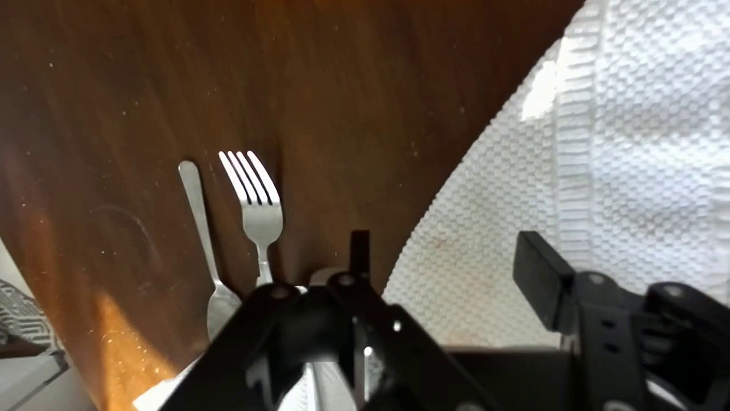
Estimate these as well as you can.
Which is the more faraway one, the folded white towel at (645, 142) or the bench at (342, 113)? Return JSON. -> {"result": "bench"}
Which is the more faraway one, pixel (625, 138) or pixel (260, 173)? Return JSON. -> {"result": "pixel (260, 173)"}
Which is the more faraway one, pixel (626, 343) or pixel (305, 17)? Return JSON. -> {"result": "pixel (305, 17)"}
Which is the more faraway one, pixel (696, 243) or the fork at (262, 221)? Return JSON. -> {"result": "fork at (262, 221)"}
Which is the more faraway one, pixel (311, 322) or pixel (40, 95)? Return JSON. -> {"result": "pixel (40, 95)"}
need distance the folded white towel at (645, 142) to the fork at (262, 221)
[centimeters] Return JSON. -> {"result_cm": 20}
